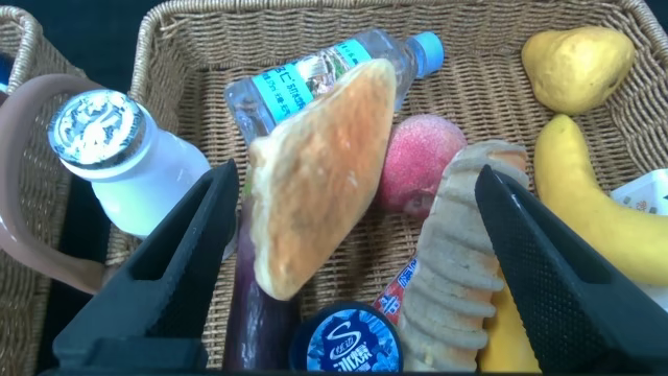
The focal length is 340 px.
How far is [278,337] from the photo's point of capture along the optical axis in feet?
0.624

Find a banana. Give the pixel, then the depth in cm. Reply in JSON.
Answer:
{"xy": [585, 209], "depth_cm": 19.9}

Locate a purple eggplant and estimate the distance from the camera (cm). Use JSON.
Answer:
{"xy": [256, 334], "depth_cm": 18.9}

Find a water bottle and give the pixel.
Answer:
(312,72)

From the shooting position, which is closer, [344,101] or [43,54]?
[344,101]

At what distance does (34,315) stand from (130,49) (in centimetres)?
23.8

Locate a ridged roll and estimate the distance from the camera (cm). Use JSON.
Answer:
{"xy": [458, 251], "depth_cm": 17.1}

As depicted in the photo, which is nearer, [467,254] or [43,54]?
[467,254]

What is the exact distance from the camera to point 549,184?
9.08 inches

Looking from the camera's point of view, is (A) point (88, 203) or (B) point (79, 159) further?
(A) point (88, 203)

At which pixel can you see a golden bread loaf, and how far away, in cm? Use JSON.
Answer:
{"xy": [312, 179], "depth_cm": 18.7}

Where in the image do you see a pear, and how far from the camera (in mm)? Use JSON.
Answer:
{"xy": [574, 63], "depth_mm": 258}

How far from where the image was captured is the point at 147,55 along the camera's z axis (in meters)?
0.237

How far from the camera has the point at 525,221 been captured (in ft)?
0.317

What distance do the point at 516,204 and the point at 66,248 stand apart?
297 mm

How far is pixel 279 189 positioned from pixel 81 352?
0.400 feet

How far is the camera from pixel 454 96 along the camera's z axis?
0.311m

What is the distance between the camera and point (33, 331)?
0.722 feet

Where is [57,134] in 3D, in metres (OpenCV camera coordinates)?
(-0.091, -0.019, 0.111)

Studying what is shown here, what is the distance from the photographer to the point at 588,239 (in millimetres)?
191

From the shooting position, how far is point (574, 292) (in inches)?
3.03

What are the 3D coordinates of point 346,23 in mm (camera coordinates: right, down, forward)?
(12, -142, 286)

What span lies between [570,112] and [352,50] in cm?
19.3
